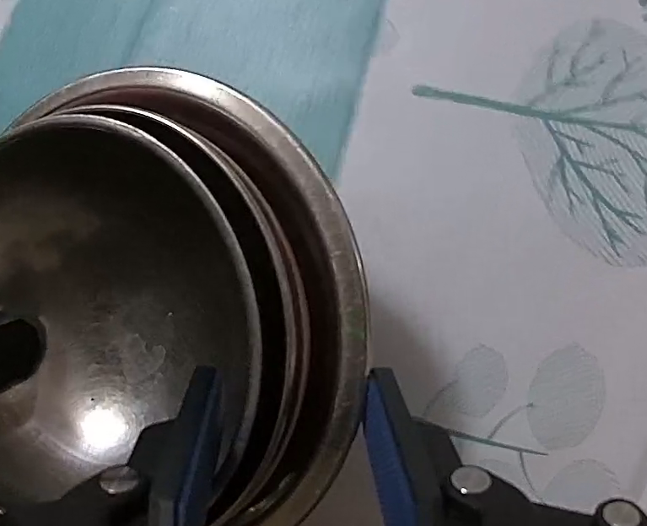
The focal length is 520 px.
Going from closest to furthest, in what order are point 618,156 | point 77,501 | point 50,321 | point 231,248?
1. point 77,501
2. point 231,248
3. point 50,321
4. point 618,156

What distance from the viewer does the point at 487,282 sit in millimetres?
172

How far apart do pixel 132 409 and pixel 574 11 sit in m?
0.212

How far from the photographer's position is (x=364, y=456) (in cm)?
17.5

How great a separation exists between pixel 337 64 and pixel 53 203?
4.71 inches

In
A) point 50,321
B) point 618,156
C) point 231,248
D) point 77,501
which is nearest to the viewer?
point 77,501

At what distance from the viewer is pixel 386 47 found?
18.8 cm

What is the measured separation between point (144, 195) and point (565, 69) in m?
0.156

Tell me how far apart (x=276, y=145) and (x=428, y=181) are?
3.06 inches

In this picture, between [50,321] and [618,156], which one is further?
[618,156]

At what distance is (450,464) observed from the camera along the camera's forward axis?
84mm

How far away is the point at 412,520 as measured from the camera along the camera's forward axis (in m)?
0.072

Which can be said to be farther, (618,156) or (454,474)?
(618,156)

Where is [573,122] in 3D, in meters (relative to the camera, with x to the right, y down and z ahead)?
(0.092, -0.050, 0.169)

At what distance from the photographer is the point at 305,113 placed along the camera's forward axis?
193 millimetres

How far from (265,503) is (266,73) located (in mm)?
160

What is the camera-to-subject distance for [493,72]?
0.178 m

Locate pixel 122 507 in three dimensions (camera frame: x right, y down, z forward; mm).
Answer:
(-31, 38, 69)

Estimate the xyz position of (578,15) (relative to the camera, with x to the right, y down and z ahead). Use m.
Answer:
(0.104, -0.098, 0.172)

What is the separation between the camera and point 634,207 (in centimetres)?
16.1

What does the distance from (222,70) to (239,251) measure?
0.423ft

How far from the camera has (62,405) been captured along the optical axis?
129 mm

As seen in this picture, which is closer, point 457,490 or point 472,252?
point 457,490
